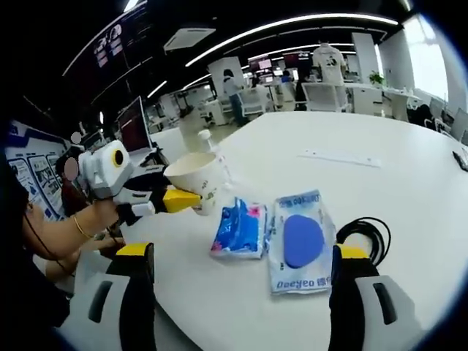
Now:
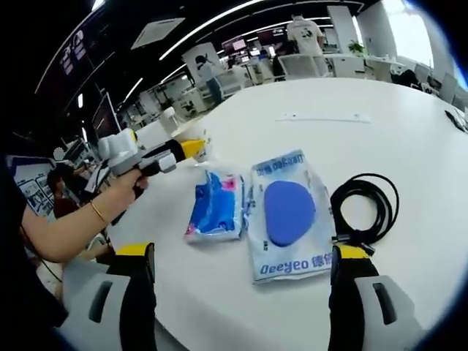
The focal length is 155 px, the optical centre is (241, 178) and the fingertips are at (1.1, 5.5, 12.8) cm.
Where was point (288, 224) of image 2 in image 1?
[301, 250]
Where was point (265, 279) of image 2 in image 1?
[280, 292]
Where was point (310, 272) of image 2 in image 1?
[315, 289]
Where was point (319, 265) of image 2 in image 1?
[322, 285]
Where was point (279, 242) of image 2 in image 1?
[293, 264]
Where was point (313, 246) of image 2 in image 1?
[319, 270]
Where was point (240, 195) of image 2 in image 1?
[263, 222]
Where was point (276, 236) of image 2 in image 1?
[290, 259]
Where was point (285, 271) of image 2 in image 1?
[297, 287]
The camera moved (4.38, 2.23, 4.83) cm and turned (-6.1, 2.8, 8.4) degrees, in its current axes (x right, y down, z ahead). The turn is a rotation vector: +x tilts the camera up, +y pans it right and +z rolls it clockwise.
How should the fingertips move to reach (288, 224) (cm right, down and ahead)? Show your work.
Same point in image 1: (301, 250)
Lens distortion: too large to triangulate
Depth ≈ 19.8 cm
Right of the camera ≈ 6.5 cm
Down from the camera ≈ 6.3 cm
From the fingertips = (right, down, depth) − fingertips = (6.5, 6.3, 19.8) − (1.1, 5.5, 12.8) = (5.4, 0.8, 7.0) cm
Between the fingers? no
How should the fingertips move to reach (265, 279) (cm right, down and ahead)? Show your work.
Same point in image 1: (280, 292)
Lens distortion: too large to triangulate
Depth ≈ 14.4 cm
Right of the camera ≈ 2.8 cm
Down from the camera ≈ 11.4 cm
From the fingertips = (right, down, depth) − fingertips = (2.8, 11.4, 14.4) − (1.1, 5.5, 12.8) = (1.7, 5.9, 1.6) cm
Between the fingers? no
